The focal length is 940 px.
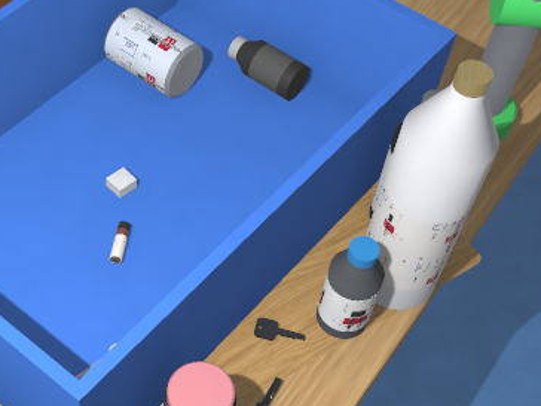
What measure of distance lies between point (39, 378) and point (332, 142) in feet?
1.236

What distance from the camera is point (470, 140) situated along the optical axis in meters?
0.858

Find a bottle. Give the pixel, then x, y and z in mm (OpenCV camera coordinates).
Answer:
[269,67], at (-2, -169, 1200)

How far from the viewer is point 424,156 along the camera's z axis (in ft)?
2.858

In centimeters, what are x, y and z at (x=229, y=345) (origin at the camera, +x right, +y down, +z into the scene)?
(-4.3, 15.1, 99.5)

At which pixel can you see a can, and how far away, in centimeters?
(153, 52), 116.2 centimeters

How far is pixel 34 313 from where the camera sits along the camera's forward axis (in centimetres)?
98.8

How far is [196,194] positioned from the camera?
3.657 feet

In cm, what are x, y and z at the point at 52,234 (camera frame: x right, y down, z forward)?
(-24.8, 3.5, 105.5)

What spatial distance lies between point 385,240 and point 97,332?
31.5cm

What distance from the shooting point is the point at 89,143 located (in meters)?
1.146

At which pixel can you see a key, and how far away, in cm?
(272, 329), 100.9 cm

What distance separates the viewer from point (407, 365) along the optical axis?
69.57 inches

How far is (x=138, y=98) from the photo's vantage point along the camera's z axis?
47.29 inches

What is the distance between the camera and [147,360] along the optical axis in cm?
83.5
